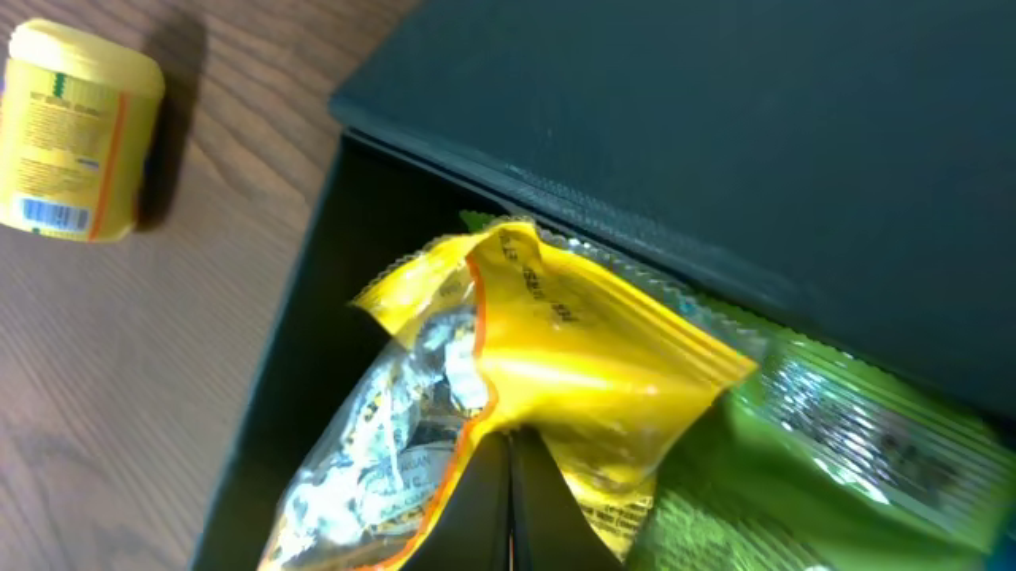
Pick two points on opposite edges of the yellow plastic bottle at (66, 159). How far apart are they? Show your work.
Real span ≈ 9.0 cm
Opposite edges: (50, 235), (93, 36)
Span in the image = √((93 - 50)² + (235 - 36)²) = 204 px
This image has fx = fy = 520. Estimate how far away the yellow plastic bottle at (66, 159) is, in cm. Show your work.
Distance from the camera = focal length × real span / span in the image = 520 × 9.0 / 204 = 22.9 cm
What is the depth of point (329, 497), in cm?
10.3
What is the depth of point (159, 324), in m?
0.264
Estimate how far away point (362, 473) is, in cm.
10.1
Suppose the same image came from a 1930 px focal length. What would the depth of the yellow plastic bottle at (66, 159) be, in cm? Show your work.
Distance from the camera = focal length × real span / span in the image = 1930 × 9.0 / 204 = 85.1 cm
